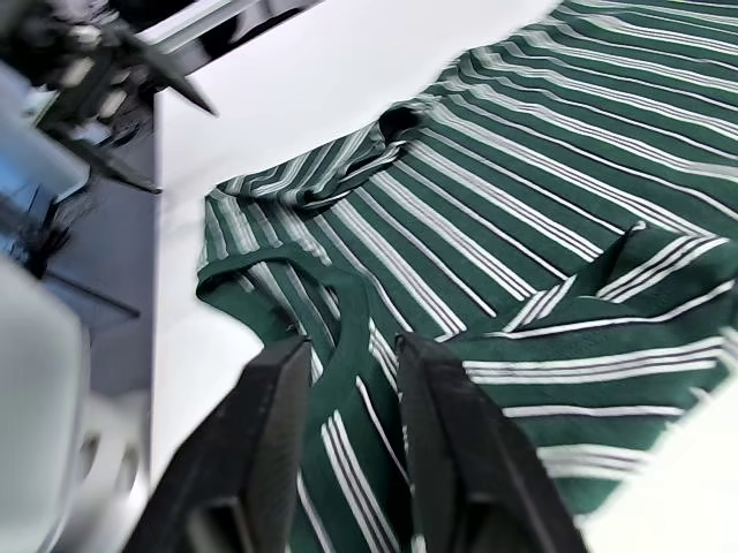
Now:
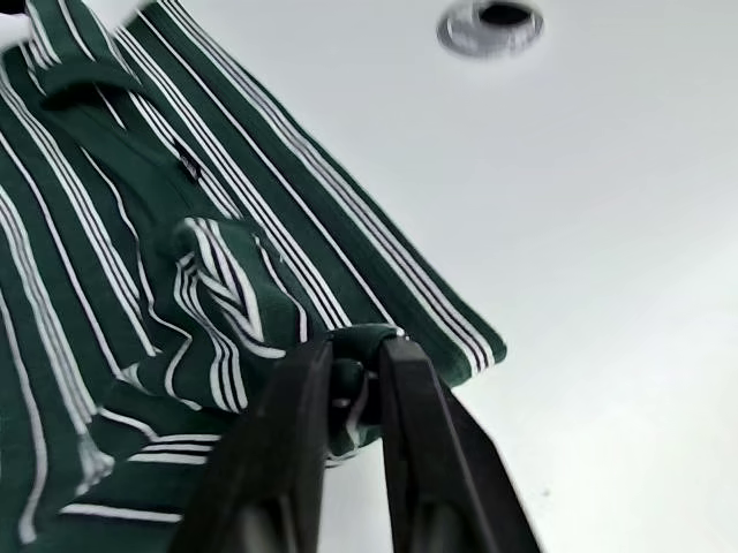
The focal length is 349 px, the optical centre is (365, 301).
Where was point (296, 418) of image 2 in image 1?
on the gripper
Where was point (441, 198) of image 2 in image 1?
out of view
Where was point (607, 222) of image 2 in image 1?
out of view
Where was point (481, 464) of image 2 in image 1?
on the gripper
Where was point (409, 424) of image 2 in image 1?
on the gripper
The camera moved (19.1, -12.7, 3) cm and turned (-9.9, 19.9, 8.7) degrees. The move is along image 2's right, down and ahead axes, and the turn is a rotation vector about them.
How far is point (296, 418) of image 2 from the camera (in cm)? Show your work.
Match in image 1: it moves with the camera, so can't triangulate
Depth by eye: about 6.4 cm
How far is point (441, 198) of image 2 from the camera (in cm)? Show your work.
Match in image 1: out of view, so can't triangulate
Depth by eye: about 17.8 cm
